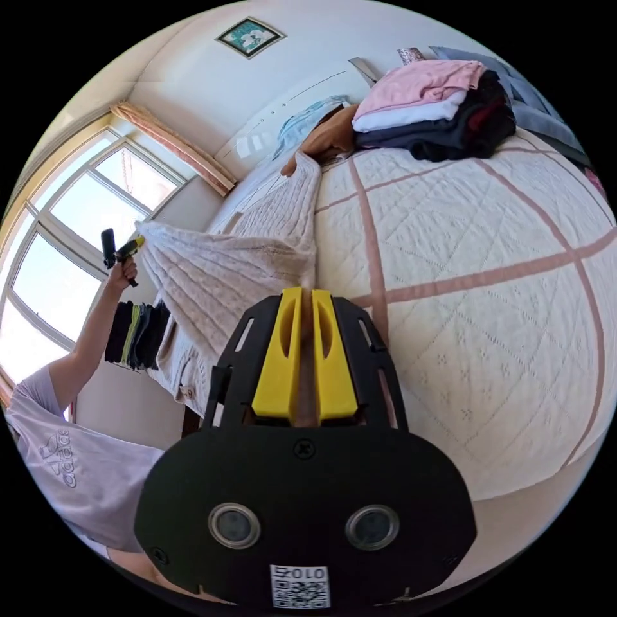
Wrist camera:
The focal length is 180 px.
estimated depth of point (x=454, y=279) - 4.6 inches
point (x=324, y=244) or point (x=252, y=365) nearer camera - point (x=252, y=365)
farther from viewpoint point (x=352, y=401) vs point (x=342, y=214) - point (x=342, y=214)
